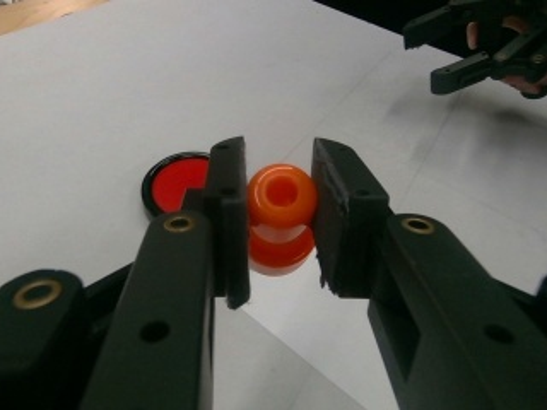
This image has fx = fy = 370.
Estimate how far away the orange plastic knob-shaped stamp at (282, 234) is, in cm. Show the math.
Physical size ≈ 3.2 cm
Edges: (282, 164), (282, 274)
Size in pixels = 274 − 164 = 110 px
Distance = focal length × physical size ÷ size in pixels = 370 × 3.2 ÷ 110 = 10.8 cm
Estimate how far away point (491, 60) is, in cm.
27.6
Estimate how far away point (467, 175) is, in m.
0.31
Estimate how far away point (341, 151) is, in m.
0.10
